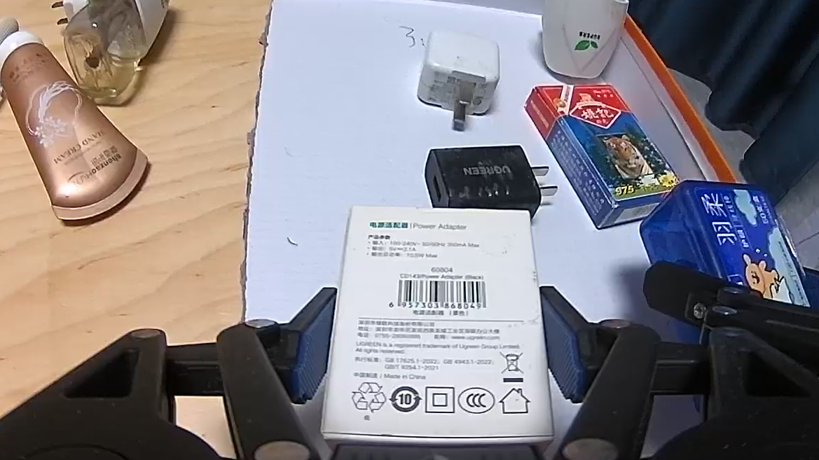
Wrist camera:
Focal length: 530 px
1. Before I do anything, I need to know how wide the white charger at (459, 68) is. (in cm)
around 3.9cm
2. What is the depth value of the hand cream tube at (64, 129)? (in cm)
around 19.2cm
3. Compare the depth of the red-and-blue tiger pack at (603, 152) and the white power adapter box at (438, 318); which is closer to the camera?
the white power adapter box
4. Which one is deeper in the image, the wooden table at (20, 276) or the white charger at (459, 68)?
the white charger
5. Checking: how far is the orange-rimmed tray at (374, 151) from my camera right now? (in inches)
around 9.8in
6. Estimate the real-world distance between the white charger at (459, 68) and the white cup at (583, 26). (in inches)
around 3.5in
